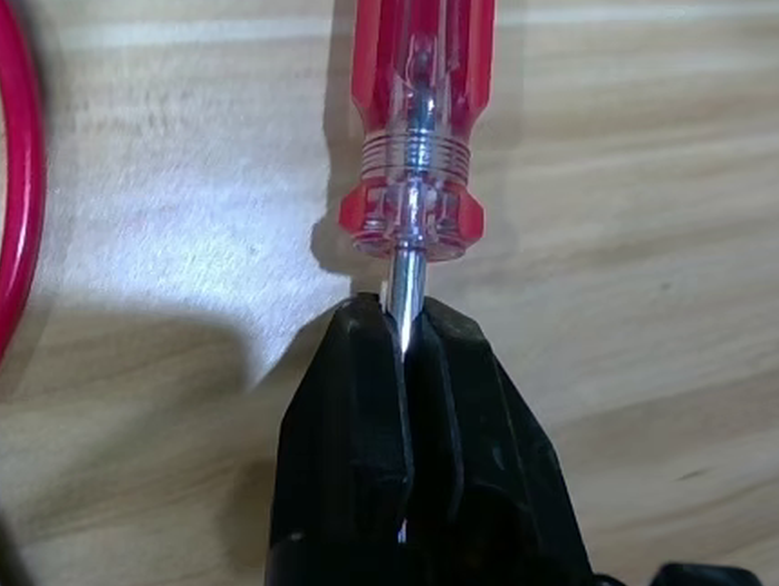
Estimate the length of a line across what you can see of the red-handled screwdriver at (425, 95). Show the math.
Actual size: about 2.2 cm
Edges: (352, 91), (487, 99)
Size in pixels = sqrt((487 - 352)^2 + (99 - 91)^2) = 135 px
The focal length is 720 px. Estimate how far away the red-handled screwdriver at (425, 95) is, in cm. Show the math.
Distance = focal length * actual size / size in pixels = 720 * 2.2 / 135 = 11.7 cm
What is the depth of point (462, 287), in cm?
13.3
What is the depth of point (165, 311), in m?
0.124
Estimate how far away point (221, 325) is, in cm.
12.5
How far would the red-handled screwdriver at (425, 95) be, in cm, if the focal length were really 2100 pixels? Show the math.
Distance = focal length * actual size / size in pixels = 2100 * 2.2 / 135 = 34.2 cm
